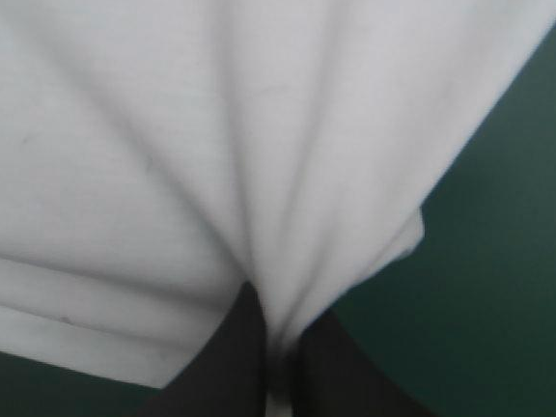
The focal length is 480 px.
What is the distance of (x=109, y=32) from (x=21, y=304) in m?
0.076

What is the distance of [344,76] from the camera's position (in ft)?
0.384

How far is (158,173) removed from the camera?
0.394ft

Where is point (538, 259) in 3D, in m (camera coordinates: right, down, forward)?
(0.086, 0.017, 0.160)

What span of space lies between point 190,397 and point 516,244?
0.128 metres

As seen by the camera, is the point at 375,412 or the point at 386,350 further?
the point at 386,350

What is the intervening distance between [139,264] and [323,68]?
0.068 meters

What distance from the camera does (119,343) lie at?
128 millimetres

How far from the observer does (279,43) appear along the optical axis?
0.386ft

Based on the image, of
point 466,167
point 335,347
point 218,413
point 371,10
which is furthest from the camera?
point 466,167

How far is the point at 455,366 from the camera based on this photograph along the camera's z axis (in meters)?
0.177

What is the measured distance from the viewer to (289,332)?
0.324 ft

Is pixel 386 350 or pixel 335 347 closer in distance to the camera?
pixel 335 347

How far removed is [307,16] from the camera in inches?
4.64

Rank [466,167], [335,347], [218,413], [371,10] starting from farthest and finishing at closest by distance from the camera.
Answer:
1. [466,167]
2. [371,10]
3. [335,347]
4. [218,413]

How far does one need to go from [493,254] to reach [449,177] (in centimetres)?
3.1

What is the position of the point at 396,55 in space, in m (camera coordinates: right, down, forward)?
(0.029, -0.038, 0.118)

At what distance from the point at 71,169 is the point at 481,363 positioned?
152 mm

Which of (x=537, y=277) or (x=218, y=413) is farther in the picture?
(x=537, y=277)

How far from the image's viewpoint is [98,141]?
12.2 centimetres

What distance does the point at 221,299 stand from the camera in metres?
0.124

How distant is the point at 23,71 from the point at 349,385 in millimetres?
112

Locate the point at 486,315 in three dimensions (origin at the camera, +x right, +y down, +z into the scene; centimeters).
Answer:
(7.3, 3.7, 16.9)
